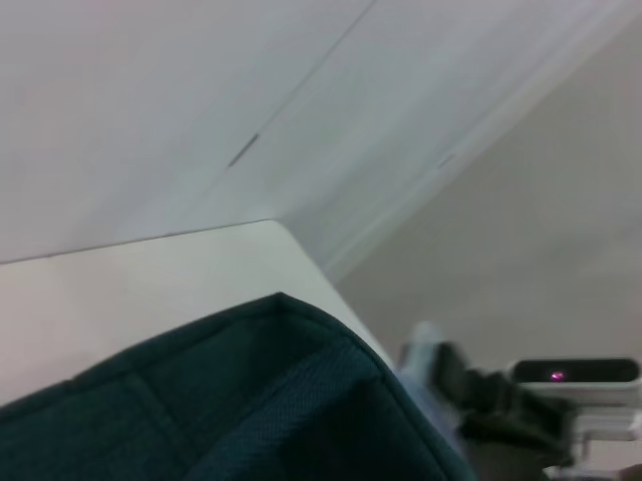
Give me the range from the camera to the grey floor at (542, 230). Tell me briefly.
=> It's about 155 centimeters away.
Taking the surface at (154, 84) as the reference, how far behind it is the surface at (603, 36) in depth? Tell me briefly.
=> Looks like 92 centimeters.
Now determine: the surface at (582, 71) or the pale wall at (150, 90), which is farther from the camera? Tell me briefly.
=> That's the surface at (582, 71).
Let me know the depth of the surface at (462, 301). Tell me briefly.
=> Roughly 166 centimeters.
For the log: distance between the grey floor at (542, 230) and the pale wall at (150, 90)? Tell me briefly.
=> It comes to 134 centimeters.
